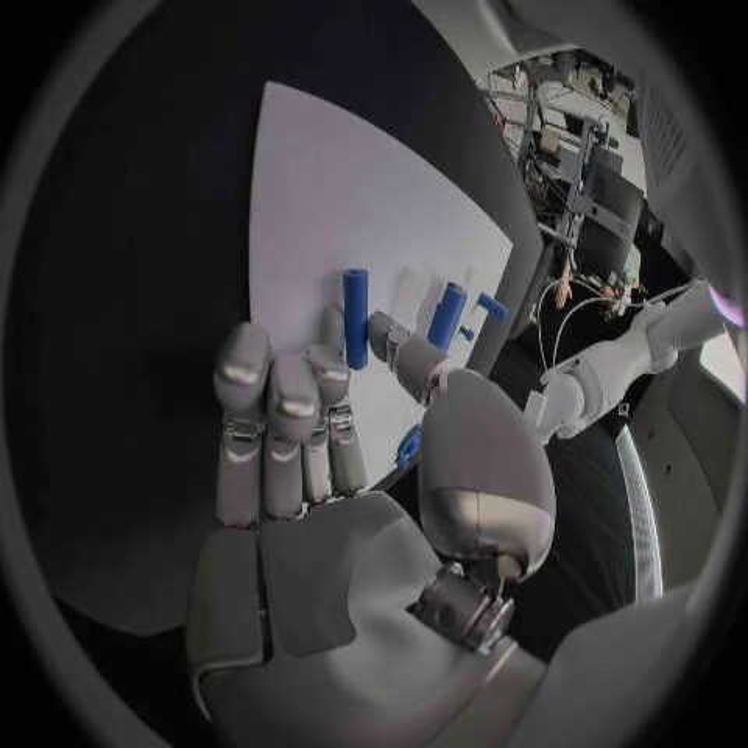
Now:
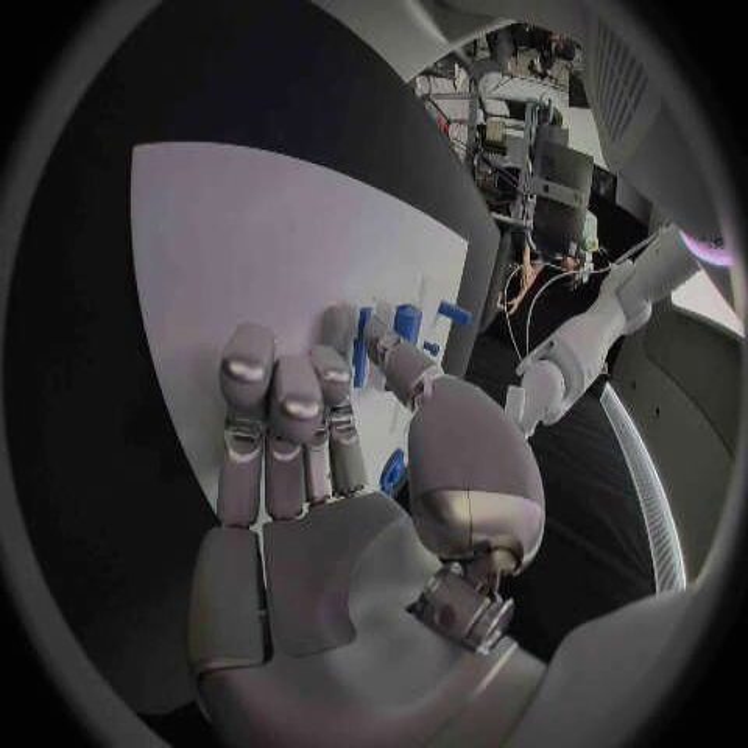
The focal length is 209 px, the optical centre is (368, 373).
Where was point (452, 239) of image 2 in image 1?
[499, 237]
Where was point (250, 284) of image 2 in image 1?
[337, 227]
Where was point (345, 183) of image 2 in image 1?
[421, 164]
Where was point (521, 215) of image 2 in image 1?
[566, 231]
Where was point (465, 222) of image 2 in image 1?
[512, 224]
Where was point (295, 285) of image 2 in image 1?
[371, 240]
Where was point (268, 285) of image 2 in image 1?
[351, 233]
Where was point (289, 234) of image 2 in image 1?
[373, 195]
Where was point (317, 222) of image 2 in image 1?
[396, 191]
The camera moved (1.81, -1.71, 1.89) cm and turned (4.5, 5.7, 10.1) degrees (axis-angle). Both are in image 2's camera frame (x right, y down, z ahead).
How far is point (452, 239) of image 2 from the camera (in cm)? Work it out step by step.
Match in image 1: (499, 237)
Lens distortion: too large to triangulate
Estimated depth ≈ 24.5 cm
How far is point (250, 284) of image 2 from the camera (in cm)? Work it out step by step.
Match in image 1: (337, 227)
Lens distortion: too large to triangulate
Estimated depth ≈ 8.5 cm
